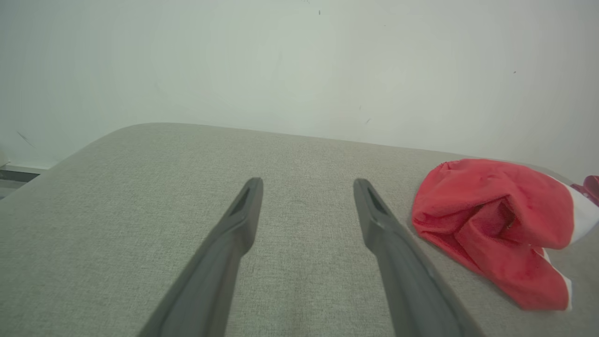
What depth does the camera see the garment at (x=496, y=224) at, in m? Leave out the unit. 0.215
What depth does the camera see the surface at (x=78, y=192) at, in m? Leave out the unit. 0.264
What depth does the camera see the surface at (x=490, y=45) at, in m? Leave out the unit. 0.588
What depth does the camera see the surface at (x=515, y=291) at, in m? Leave out the unit. 0.202
